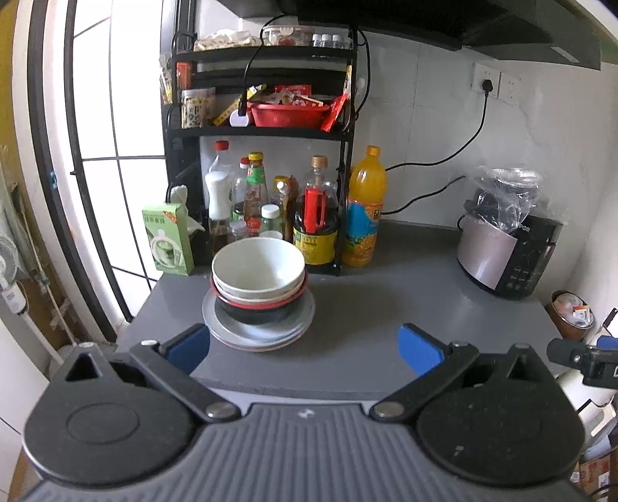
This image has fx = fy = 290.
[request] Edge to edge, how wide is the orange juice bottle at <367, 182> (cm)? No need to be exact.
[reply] About 8 centimetres.
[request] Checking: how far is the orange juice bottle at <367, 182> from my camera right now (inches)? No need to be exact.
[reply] About 23 inches.
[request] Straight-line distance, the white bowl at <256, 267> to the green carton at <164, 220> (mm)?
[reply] About 231 millimetres.
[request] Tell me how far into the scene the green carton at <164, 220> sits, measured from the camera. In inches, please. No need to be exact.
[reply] About 22 inches.
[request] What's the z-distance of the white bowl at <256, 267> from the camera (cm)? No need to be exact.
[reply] About 53 centimetres.
